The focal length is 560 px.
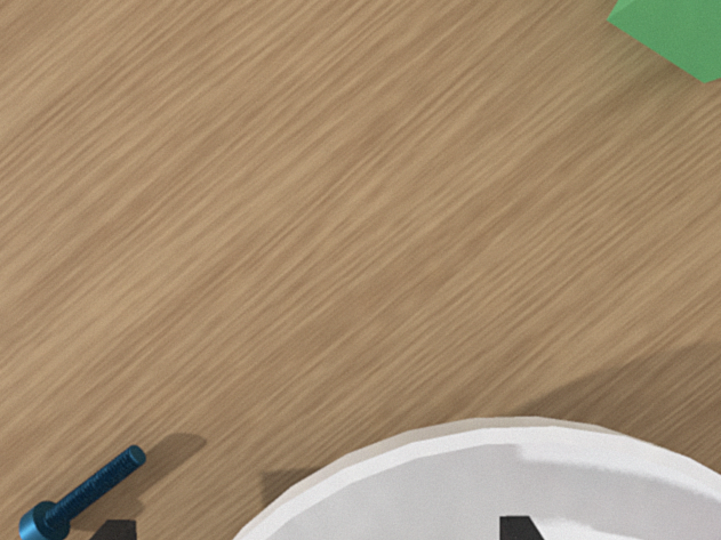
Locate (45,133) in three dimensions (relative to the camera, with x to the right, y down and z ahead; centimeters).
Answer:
(-7.7, -3.4, 13.6)

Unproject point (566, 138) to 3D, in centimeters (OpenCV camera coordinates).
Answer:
(5.3, -3.4, 14.2)

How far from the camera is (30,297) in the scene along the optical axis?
0.462 ft

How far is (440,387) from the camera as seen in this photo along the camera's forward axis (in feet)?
0.485

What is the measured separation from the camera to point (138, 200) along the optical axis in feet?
0.457

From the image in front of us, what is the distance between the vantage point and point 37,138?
13.7 cm

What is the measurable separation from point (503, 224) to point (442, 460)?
0.201 ft

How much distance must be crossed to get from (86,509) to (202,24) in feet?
0.422

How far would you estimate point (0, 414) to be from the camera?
0.144 metres

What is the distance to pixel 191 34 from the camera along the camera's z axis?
0.444 ft

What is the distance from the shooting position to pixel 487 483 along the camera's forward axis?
0.473 feet

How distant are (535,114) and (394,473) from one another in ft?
0.315

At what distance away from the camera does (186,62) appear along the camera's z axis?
0.136m

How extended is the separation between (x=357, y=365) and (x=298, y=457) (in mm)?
29
